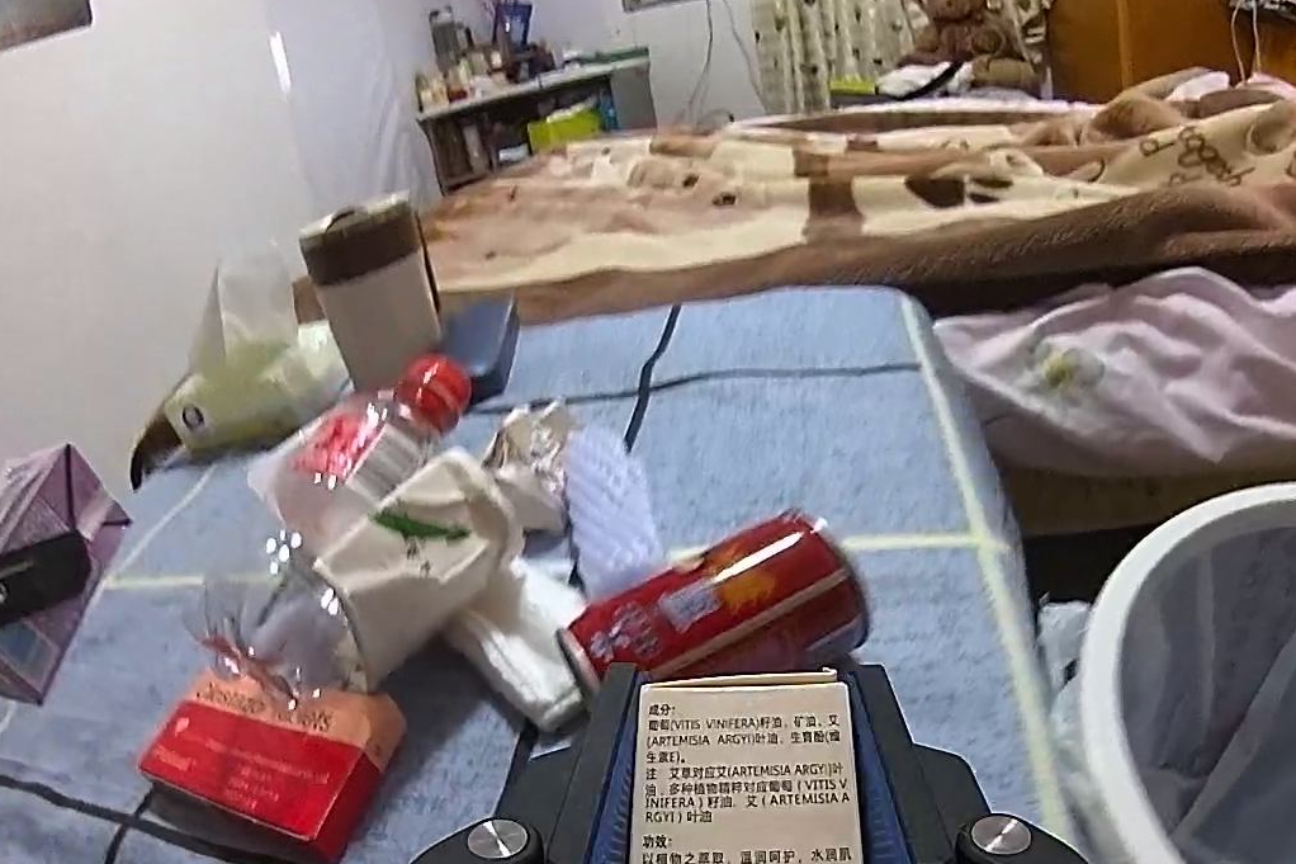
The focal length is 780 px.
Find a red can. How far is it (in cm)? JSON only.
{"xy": [723, 609], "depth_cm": 21.7}
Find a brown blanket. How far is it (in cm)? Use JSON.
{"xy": [1008, 190], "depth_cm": 88.9}
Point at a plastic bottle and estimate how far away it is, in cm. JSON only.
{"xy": [349, 470], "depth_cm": 24.4}
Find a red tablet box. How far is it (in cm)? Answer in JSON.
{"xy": [273, 761], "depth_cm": 21.9}
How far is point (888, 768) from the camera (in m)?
0.091
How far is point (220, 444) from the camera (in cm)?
50.7
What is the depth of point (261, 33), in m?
1.492
